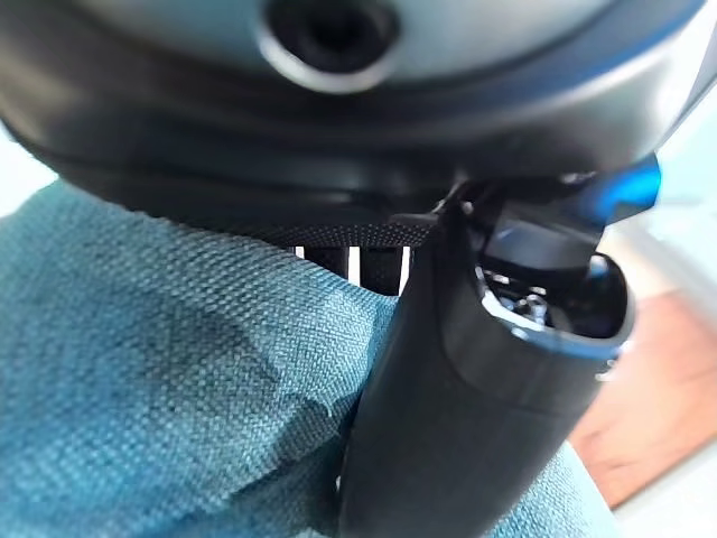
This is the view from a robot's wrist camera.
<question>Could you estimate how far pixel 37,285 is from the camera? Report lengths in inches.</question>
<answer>2.6 inches, roughly.</answer>
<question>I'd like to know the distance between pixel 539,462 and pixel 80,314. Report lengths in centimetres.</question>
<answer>Best guess: 9.4 centimetres.</answer>
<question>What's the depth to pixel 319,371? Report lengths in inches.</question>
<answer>Maybe 3.0 inches.</answer>
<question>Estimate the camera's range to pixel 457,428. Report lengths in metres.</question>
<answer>Approximately 0.065 metres.</answer>
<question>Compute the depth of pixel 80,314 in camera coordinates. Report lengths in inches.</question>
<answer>Depth: 2.5 inches.</answer>
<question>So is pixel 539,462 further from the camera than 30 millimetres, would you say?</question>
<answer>yes</answer>
